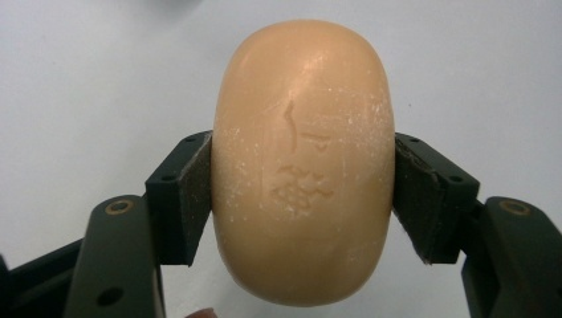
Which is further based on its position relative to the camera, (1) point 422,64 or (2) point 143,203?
(1) point 422,64

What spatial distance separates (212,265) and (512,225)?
0.157 meters

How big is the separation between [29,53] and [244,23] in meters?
0.151

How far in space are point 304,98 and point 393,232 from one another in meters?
0.140

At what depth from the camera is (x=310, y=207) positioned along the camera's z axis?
2.92 inches

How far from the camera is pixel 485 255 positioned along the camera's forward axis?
0.066 meters

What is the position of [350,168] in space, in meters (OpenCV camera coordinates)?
(0.018, 0.003, 0.075)

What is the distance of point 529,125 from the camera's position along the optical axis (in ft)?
0.639

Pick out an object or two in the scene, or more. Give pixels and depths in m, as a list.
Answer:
- soap bar (301, 159): 0.073 m

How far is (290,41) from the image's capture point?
0.080 m

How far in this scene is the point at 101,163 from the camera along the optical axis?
18.8 centimetres

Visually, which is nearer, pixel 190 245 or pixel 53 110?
pixel 190 245

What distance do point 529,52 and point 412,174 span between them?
0.653 ft

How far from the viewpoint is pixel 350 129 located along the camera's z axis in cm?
7.5

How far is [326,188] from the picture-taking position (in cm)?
7.4

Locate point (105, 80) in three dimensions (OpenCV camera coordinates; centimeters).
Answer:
(-12.1, -5.5, 19.7)

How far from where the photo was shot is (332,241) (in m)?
0.077

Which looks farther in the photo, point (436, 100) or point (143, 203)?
point (436, 100)
